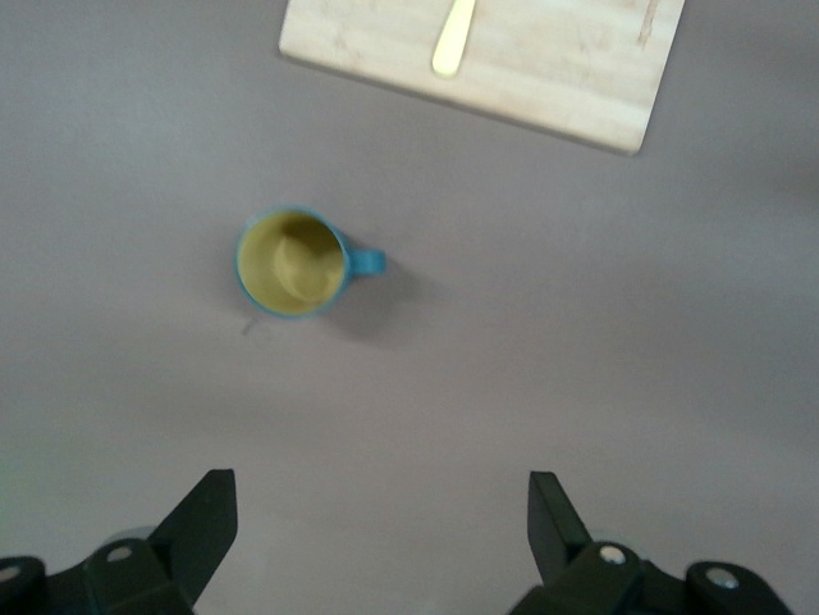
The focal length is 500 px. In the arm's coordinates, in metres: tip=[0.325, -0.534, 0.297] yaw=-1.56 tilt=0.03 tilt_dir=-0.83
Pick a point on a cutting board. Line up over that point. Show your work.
Cutting board: pixel (567, 67)
Spot straight below the gripper: (396, 356)
Error right in the image: about 0.155 m
Error up in the image: about 0.253 m
Image right, in the arm's axes = (cos(yaw), sin(yaw)) = (cos(-1.56), sin(-1.56)) = (0.011, -1.000)
Image up, in the arm's axes = (-sin(yaw), cos(yaw)) = (1.000, 0.011)
Move = error right * image right + error up * image up = 0.155 * (0.011, -1.000) + 0.253 * (1.000, 0.011) = (0.255, -0.152) m
Target = tip + move = (0.325, -0.534) + (0.255, -0.152) = (0.580, -0.686) m
Distance to move = sqrt(0.255^2 + (-0.152)^2) = 0.297 m
Lined up to begin with (within 0.02 m)? 0.297 >= 0.02, so no
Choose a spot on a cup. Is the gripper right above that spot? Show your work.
Cup: pixel (297, 263)
Spot straight below the gripper: (396, 356)
Error right in the image: about -0.089 m
Error up in the image: about 0.088 m
Image right, in the arm's axes = (cos(yaw), sin(yaw)) = (cos(-1.56), sin(-1.56)) = (0.011, -1.000)
Image up, in the arm's axes = (-sin(yaw), cos(yaw)) = (1.000, 0.011)
Move = error right * image right + error up * image up = -0.089 * (0.011, -1.000) + 0.088 * (1.000, 0.011) = (0.087, 0.090) m
Target = tip + move = (0.325, -0.534) + (0.087, 0.090) = (0.412, -0.444) m
Distance to move = sqrt(0.087^2 + 0.090^2) = 0.125 m
Lined up (within 0.02 m)? 0.125 >= 0.02, so no
